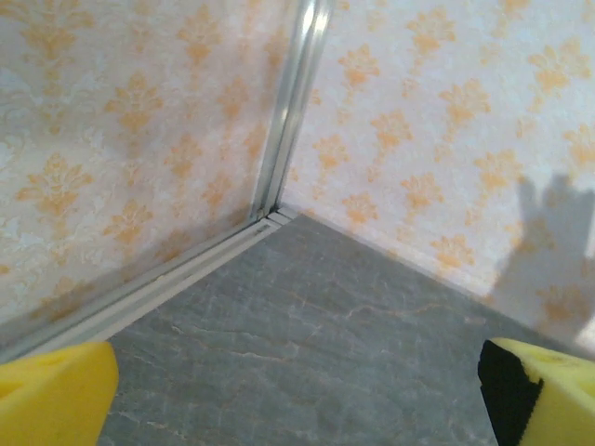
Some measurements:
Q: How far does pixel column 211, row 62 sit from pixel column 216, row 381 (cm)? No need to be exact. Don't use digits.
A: thirty-one centimetres
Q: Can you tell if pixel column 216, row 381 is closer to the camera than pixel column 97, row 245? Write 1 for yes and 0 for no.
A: 1
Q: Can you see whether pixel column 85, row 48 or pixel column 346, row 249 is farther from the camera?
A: pixel column 346, row 249
